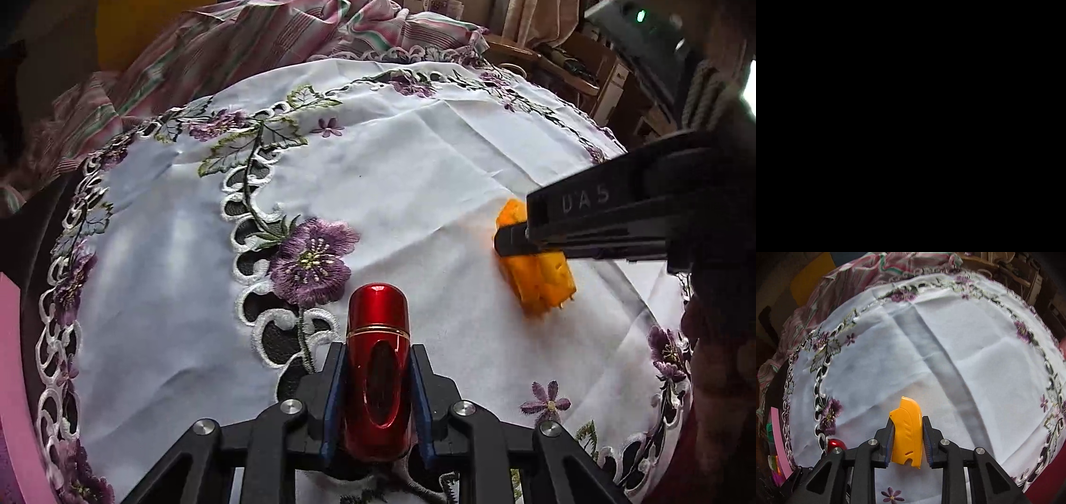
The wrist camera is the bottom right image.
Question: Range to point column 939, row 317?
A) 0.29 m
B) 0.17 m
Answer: B

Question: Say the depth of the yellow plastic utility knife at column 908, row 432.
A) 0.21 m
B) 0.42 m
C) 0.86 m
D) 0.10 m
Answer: D

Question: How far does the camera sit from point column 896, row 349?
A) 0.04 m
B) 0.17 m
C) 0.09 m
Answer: B

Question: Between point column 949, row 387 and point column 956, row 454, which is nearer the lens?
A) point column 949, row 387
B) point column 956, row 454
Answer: B

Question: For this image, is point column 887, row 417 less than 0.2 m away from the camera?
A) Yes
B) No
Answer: A

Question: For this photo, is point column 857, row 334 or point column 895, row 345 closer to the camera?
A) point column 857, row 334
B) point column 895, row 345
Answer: B

